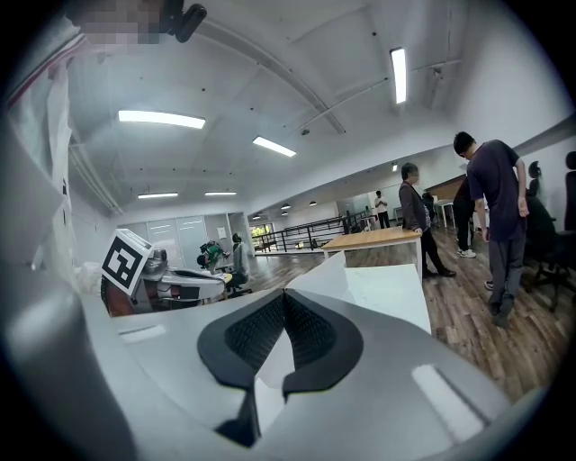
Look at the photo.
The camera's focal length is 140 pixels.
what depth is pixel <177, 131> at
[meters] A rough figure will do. About 1.9 meters.
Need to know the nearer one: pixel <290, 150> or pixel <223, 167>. Pixel <290, 150>.
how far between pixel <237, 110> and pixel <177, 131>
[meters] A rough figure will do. About 1.3 meters.
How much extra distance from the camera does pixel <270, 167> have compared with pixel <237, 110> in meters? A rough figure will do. About 2.7 meters.
